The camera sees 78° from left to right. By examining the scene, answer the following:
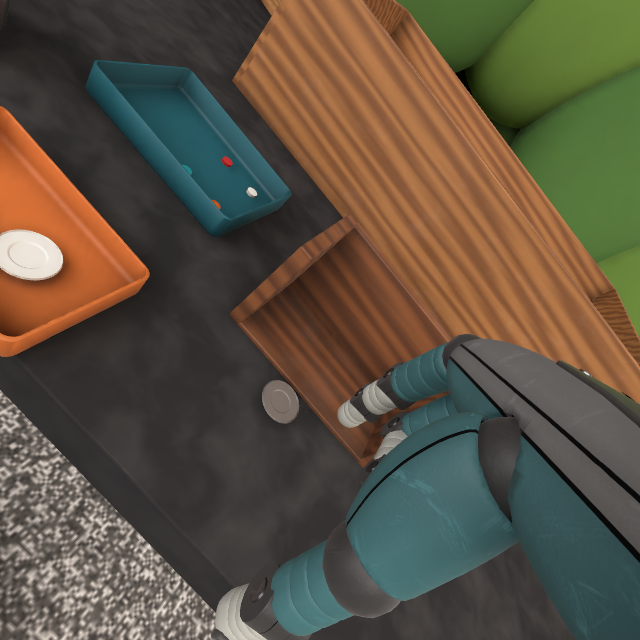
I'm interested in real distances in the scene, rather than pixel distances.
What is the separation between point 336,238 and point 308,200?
278 mm

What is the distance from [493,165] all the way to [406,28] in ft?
1.241

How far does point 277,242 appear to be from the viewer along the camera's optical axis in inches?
20.49

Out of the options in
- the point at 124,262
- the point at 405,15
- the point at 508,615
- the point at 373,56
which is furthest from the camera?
the point at 405,15

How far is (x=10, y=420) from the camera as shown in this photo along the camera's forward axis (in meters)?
0.883

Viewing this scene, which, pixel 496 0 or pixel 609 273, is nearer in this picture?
pixel 496 0

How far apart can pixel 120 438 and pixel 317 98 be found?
0.554m

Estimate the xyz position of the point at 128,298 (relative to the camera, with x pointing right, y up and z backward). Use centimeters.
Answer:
(-16.3, 1.8, -33.8)

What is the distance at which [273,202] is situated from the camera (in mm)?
495

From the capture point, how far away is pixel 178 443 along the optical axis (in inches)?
12.08

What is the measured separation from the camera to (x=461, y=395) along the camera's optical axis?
94 millimetres

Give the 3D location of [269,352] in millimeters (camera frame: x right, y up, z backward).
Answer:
(-52, -33, -408)

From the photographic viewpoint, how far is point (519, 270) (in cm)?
60.1

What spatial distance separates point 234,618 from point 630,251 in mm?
1518

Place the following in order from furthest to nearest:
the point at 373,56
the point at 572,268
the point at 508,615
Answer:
the point at 572,268, the point at 373,56, the point at 508,615

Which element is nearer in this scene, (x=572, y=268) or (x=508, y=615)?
(x=508, y=615)

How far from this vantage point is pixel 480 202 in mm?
581

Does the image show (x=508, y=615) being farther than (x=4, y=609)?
No

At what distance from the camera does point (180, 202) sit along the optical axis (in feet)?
1.432

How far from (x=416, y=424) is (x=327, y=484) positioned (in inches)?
10.83

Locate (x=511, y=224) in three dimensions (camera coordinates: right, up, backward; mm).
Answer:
(278, 139, -577)

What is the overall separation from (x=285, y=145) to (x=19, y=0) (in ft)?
1.180

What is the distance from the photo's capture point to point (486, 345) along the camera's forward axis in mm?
101
